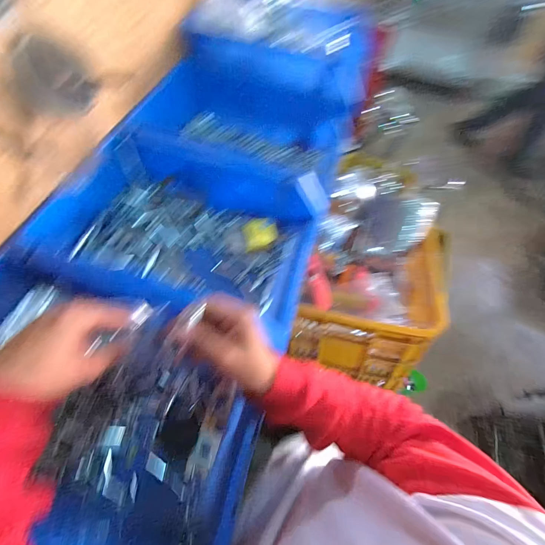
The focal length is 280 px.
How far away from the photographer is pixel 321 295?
2.424 ft

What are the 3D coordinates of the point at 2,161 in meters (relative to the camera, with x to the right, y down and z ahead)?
(-0.370, -0.152, 0.380)

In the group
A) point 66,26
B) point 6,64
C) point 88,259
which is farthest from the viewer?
point 88,259

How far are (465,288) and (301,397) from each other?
2138mm

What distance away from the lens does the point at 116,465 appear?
1.359ft

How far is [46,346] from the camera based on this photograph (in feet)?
0.84

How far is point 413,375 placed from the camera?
114.2 centimetres

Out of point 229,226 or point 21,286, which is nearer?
point 21,286

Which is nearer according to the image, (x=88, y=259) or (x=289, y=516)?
(x=289, y=516)

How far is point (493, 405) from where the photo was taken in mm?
1300

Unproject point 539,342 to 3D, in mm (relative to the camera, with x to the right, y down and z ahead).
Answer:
(1558, 407, 1611)

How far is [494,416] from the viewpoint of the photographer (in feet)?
4.25

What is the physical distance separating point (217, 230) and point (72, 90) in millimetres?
322

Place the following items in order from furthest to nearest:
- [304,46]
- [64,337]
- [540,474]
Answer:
[540,474] → [304,46] → [64,337]

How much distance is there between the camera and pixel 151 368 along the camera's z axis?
0.47 m

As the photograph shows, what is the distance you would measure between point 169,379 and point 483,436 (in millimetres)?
1516

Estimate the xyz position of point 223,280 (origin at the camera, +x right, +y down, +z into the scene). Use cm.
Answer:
(-10.3, 1.7, 57.3)

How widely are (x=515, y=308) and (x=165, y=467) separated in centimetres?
213.2

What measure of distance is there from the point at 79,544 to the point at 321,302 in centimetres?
60.1

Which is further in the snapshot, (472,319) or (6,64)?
(472,319)

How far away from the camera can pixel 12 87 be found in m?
0.36

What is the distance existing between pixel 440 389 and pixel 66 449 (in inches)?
61.94

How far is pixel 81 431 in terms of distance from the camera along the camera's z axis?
1.353 ft
